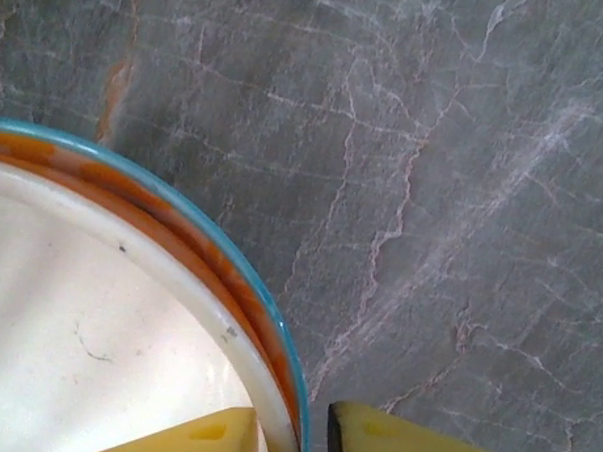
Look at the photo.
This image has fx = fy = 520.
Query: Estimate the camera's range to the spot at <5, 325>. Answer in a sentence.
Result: From the viewpoint of this photo, the spot at <5, 325> is 12.2 centimeters away.
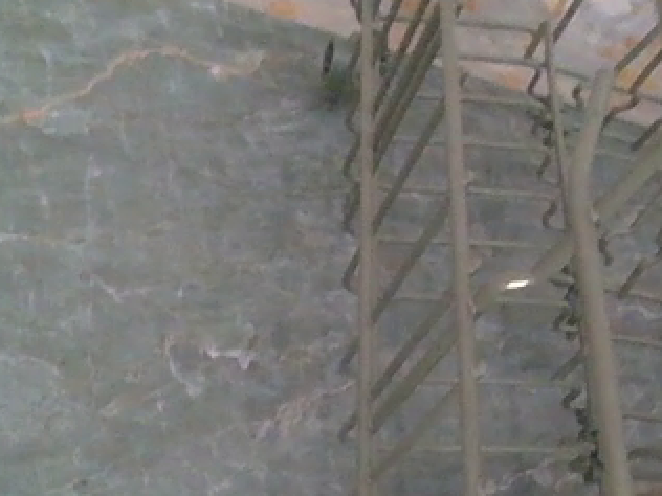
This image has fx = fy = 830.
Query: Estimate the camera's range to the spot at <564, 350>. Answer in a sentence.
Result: From the viewpoint of this photo, the spot at <564, 350> is 40.5 centimeters away.
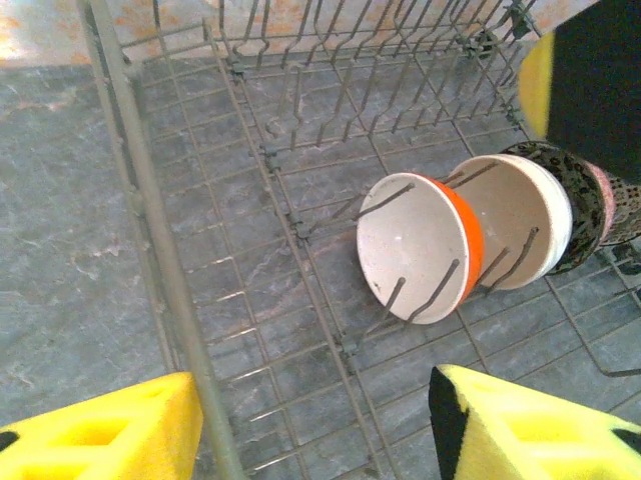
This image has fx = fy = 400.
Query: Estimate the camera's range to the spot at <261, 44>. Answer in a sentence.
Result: From the viewpoint of this photo, the spot at <261, 44> is 45.9 centimeters away.
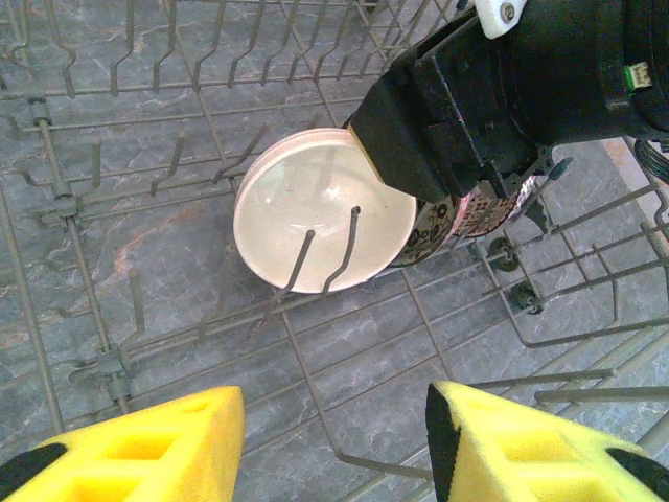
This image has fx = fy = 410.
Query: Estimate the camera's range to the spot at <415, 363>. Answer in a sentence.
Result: From the viewpoint of this photo, the spot at <415, 363> is 34.8 centimeters away.
